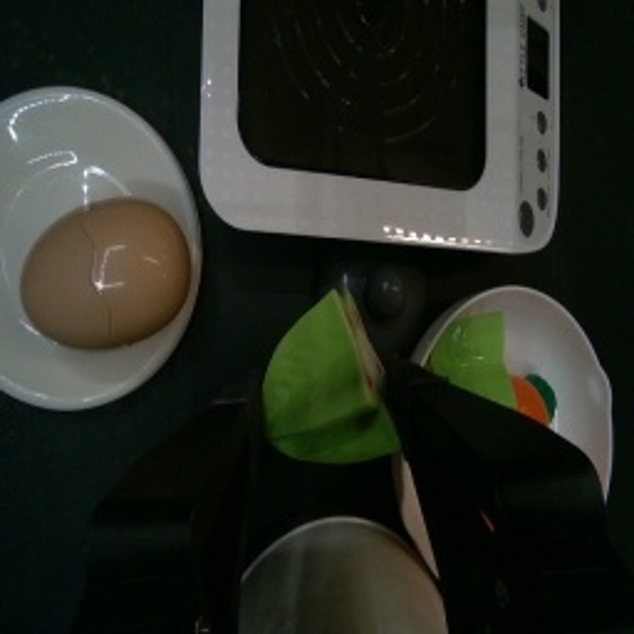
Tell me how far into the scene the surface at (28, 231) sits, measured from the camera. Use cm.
The depth is 15.2 centimetres.
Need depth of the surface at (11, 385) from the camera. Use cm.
Approximately 14.5 centimetres.
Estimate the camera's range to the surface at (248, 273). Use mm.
About 180 millimetres from the camera.
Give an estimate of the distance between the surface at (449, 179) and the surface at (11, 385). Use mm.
~188 millimetres
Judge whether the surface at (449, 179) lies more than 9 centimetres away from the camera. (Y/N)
Y
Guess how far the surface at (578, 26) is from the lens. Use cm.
Roughly 23.3 centimetres.
